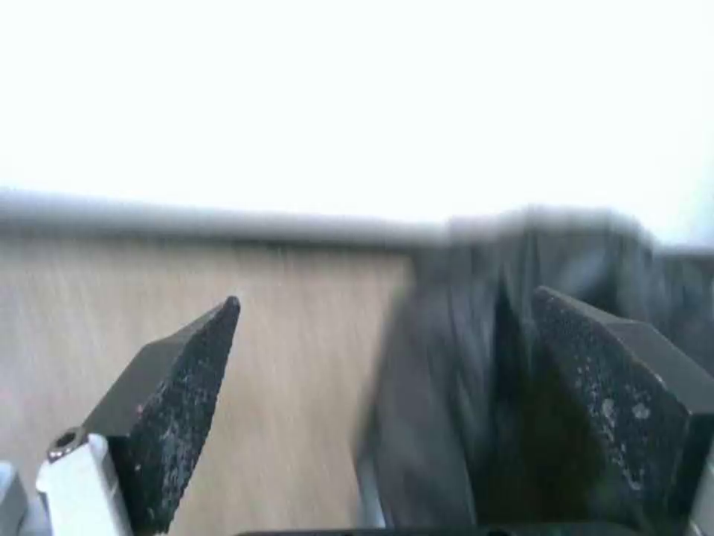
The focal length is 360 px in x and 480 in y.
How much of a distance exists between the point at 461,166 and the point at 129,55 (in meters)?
0.414

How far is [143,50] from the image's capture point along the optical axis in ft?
1.279

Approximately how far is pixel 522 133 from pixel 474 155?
0.203 feet

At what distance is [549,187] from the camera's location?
516mm

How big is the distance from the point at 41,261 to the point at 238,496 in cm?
36.8

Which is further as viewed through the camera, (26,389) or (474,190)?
(474,190)

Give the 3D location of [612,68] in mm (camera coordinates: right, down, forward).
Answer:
(301, -180, 423)

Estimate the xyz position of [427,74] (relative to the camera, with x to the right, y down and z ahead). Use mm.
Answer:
(84, -176, 432)

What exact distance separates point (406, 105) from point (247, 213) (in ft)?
0.831

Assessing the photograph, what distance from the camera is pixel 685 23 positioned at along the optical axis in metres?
0.400

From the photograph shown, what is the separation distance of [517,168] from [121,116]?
0.511 meters

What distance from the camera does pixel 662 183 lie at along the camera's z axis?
51.9 centimetres

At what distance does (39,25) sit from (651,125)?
2.336 ft

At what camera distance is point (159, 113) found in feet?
1.422

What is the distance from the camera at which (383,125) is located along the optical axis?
469mm

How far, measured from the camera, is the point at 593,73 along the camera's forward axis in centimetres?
42.7

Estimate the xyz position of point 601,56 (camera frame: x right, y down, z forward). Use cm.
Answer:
(28.3, -18.7, 41.6)

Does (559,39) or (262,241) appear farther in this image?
(262,241)

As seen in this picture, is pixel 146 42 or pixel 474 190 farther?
pixel 474 190

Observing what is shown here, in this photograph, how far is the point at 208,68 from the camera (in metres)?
0.408

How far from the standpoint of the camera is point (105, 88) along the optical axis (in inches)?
16.12
